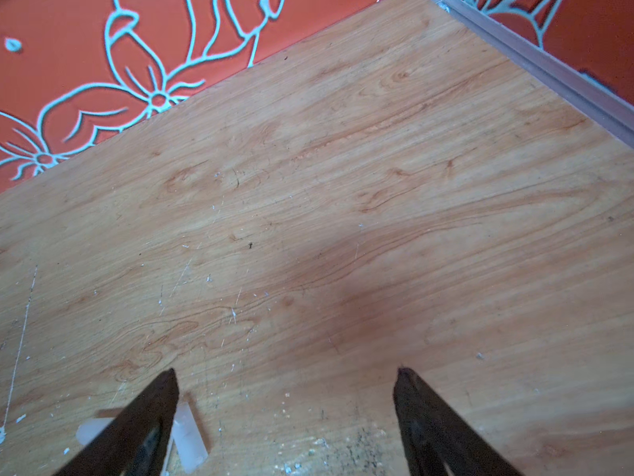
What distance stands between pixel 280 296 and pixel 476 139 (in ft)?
0.673

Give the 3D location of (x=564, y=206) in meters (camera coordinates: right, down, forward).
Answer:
(0.166, -0.020, 0.202)

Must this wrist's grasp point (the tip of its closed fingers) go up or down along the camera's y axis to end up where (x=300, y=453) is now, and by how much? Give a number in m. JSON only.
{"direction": "down", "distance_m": 0.075}

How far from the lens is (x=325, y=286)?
0.209 metres

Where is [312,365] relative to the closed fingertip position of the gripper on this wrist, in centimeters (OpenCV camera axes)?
(0.8, 3.4, 9.2)

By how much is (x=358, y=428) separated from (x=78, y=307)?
0.943 ft

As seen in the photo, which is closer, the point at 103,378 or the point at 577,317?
the point at 577,317

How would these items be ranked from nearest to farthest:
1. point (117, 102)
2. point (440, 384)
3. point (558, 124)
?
point (440, 384) < point (558, 124) < point (117, 102)

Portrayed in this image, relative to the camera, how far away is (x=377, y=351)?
0.183 meters

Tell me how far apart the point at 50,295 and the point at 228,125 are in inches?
10.85

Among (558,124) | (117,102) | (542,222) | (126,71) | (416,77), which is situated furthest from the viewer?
(117,102)

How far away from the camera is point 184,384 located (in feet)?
0.647

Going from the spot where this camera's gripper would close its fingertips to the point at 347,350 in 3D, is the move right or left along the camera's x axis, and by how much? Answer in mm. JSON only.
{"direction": "right", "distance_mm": 32}

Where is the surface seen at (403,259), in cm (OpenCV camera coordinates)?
(6.3, 1.5, 20.7)

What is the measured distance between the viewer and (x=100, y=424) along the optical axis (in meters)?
0.188

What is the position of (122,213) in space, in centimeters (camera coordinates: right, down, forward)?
(-23.9, -2.8, 30.0)

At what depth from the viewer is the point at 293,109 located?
0.313m

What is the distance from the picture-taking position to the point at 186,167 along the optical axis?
311 millimetres

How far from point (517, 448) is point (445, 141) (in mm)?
202

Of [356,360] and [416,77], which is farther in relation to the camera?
[416,77]

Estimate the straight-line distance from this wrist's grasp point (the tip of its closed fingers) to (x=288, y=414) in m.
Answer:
0.101

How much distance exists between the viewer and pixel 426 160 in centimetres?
24.1

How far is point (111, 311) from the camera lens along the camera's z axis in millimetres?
241

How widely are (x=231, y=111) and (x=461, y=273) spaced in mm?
314

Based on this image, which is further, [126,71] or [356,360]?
[126,71]

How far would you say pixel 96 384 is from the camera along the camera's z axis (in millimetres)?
211
